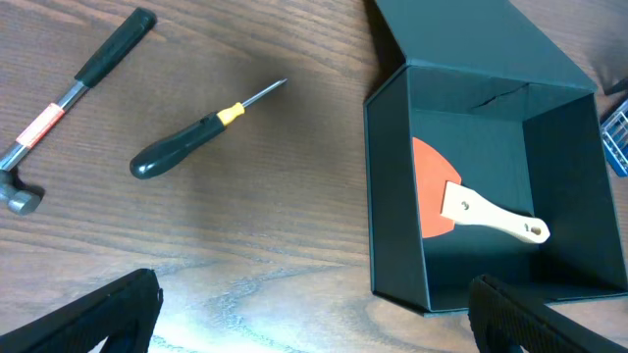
Operator: Tell me the move, in the camera's own directions (left/right, up/down, forward/back), that brings the screwdriver near <158, 158> to where the hammer near <23, 201> is.
Robot: left: 8.3 centimeters, down: 3.1 centimeters, back: 2.3 centimeters
Operator: For a robot that picked up the orange blade near <435, 172>, which way would it carry it to reach the hammer near <23, 201>, left or right in the frame?
Robot: left
Operator: Would the fingertips go beyond being level with the orange blade near <435, 172> if the gripper moved 50 centimeters the way it points? Yes or no?
Robot: yes
